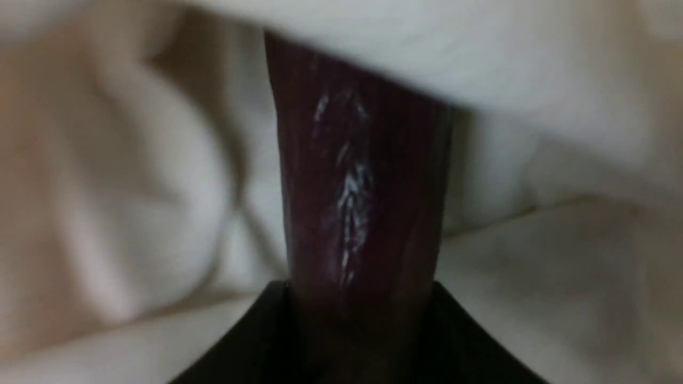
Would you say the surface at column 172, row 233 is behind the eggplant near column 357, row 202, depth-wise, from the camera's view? yes
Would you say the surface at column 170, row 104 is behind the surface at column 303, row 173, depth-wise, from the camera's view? yes
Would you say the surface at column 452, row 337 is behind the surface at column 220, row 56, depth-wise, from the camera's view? no
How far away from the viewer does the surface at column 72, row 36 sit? The surface at column 72, row 36 sits about 12.5 cm away.
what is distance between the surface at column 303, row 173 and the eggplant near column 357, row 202 About 1.1 cm, straight-line.
